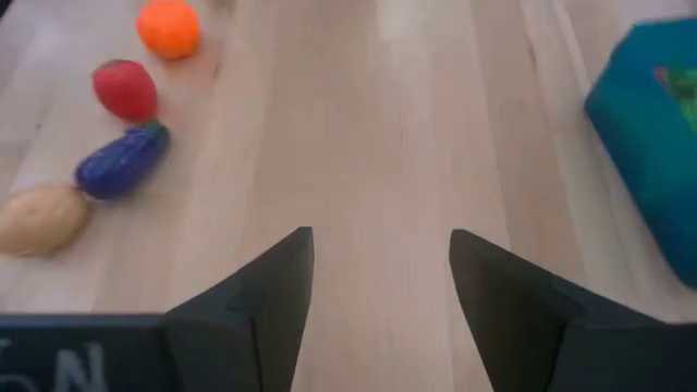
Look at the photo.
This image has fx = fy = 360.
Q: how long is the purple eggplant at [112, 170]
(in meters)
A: 0.070
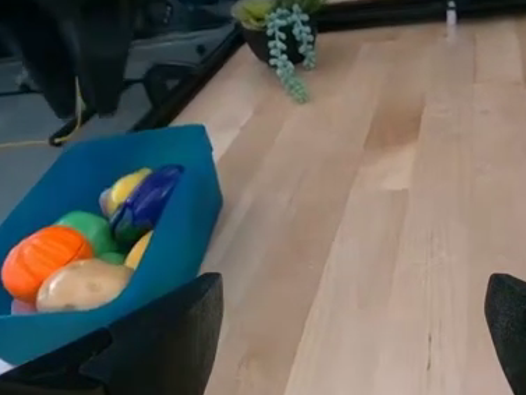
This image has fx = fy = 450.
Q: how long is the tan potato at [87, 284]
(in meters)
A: 0.047
